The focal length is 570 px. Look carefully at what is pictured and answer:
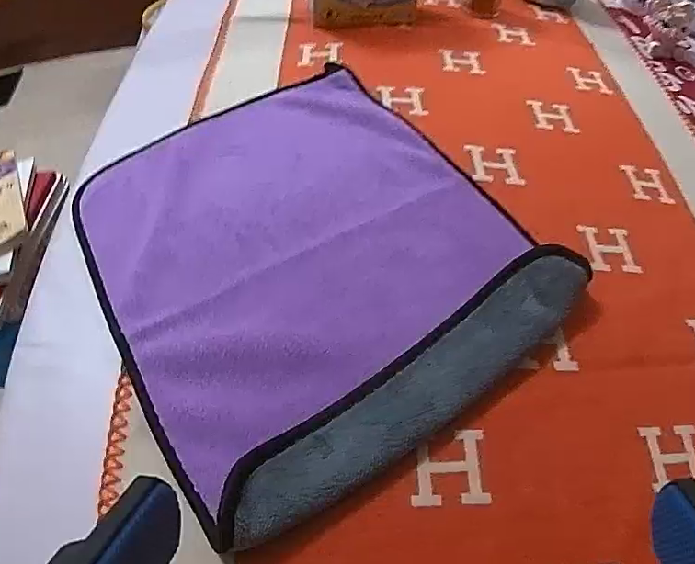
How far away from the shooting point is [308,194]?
42.7 centimetres

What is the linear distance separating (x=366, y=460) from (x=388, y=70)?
40.9cm

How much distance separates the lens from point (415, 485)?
0.297 m

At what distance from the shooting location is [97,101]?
1.801 meters

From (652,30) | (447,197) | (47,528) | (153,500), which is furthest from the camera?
(652,30)

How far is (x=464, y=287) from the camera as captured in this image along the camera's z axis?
0.376 m

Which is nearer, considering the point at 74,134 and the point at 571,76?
the point at 571,76

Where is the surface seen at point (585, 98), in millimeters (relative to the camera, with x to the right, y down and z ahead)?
(248, -200, 543)

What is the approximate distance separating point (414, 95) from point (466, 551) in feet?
1.349

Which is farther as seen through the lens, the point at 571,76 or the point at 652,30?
the point at 652,30

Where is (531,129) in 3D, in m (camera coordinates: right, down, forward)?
(0.171, -0.147, 0.502)

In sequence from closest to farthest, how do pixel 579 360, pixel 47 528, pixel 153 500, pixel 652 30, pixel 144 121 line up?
pixel 153 500, pixel 47 528, pixel 579 360, pixel 144 121, pixel 652 30

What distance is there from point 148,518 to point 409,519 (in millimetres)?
217

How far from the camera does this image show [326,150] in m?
0.460

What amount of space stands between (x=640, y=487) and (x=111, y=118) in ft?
1.765

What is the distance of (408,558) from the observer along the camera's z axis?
10.67 inches

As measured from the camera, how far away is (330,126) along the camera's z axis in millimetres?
480

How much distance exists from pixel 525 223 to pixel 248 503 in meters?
0.290

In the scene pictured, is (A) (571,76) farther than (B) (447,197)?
Yes

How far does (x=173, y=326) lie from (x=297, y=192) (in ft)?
0.469

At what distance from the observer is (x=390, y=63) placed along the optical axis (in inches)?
22.05

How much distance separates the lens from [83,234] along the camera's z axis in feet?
1.323

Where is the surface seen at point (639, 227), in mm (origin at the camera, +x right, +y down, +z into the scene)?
(242, -49, 428)
